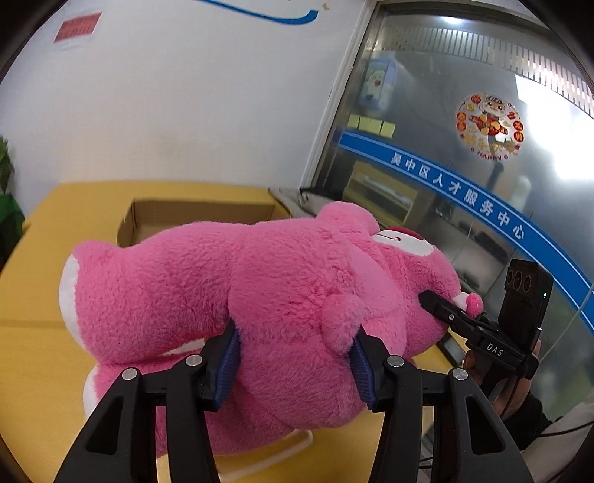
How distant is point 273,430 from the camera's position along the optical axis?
0.358 feet

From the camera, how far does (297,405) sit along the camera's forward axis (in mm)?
106

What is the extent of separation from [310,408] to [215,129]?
3.237ft

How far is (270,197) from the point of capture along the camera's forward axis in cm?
95.5

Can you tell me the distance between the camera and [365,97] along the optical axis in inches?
35.72

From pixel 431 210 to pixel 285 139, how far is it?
71.7cm

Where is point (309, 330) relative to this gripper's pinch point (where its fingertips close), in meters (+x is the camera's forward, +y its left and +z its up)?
(-0.022, -0.008, -0.003)

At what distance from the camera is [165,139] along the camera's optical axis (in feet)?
2.403

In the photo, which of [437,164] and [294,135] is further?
[294,135]

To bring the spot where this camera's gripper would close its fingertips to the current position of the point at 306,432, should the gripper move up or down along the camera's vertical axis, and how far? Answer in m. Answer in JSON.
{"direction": "down", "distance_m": 0.217}

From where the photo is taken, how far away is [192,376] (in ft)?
0.218

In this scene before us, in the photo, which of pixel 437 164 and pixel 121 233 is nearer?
pixel 121 233

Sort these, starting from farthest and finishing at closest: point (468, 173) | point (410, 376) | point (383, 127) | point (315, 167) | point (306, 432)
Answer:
point (315, 167), point (383, 127), point (468, 173), point (306, 432), point (410, 376)

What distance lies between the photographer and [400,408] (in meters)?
0.051

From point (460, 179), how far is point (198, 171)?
3.471 ft

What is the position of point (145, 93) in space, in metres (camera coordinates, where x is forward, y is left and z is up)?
(0.576, 0.573, 0.624)

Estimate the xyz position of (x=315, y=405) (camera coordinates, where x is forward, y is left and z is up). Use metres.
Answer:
(0.104, -0.012, -0.082)

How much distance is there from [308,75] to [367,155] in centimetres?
47.6

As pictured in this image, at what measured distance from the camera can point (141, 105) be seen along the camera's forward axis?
1.961ft

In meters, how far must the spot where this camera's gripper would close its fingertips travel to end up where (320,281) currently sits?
0.029

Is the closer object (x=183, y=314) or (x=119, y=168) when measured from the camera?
(x=183, y=314)

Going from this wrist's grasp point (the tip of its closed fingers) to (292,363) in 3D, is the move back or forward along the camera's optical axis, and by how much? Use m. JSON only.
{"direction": "back", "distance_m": 0.022}

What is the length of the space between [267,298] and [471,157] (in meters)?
0.891

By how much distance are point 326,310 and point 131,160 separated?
99.8 centimetres

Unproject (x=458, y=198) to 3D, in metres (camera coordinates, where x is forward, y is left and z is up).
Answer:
(0.661, -0.606, 0.205)

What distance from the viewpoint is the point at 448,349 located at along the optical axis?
457mm

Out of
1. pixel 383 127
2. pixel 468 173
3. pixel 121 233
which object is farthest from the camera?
pixel 383 127
